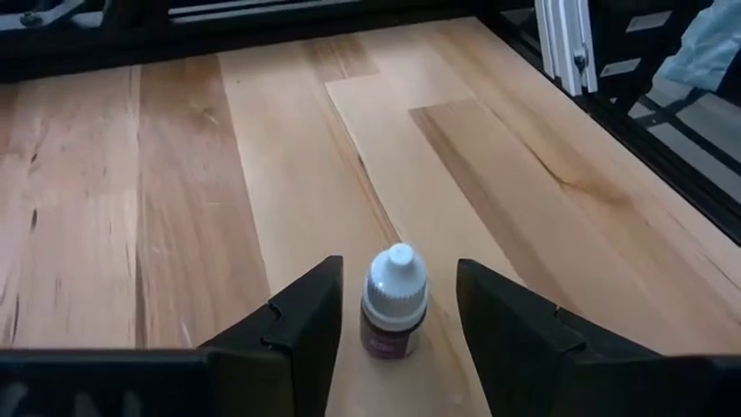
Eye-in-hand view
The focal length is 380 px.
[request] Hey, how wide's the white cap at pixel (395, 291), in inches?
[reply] 0.7 in
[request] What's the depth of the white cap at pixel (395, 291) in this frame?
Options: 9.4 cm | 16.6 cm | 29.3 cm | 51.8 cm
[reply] 9.4 cm
